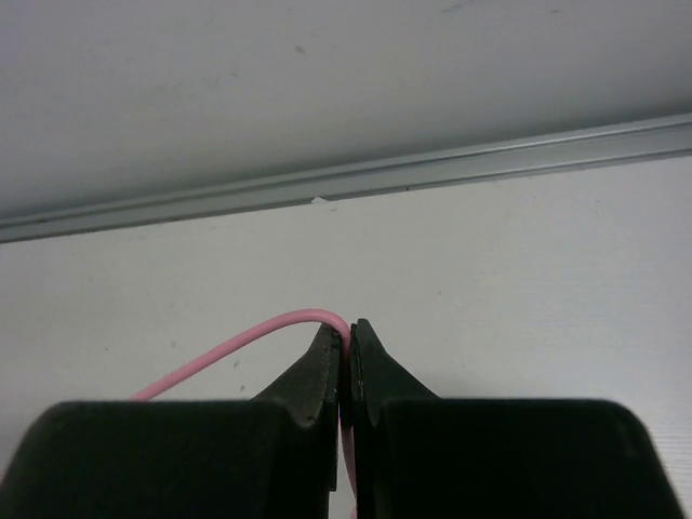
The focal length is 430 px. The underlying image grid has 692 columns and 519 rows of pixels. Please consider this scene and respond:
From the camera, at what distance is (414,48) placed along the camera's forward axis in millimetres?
378

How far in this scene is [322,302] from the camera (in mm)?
434

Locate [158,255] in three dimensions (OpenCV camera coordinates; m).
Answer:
(-0.242, -0.008, 0.531)

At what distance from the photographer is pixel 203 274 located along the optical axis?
49.6cm

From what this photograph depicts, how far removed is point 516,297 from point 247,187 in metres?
0.359

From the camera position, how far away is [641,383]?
0.323 meters

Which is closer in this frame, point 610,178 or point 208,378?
point 610,178

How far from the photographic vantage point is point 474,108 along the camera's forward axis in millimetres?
439

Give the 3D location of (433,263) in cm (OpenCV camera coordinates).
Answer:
(7.9, 0.1, 41.3)

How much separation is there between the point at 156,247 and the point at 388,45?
0.368 m

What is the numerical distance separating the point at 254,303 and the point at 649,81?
44.3cm

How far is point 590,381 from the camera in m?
0.334

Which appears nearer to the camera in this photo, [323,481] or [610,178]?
[323,481]

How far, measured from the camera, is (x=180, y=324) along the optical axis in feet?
1.573

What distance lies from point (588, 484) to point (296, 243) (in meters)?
0.449

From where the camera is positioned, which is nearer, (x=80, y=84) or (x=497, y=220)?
(x=497, y=220)

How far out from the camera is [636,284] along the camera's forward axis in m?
0.350

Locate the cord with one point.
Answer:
(236,343)
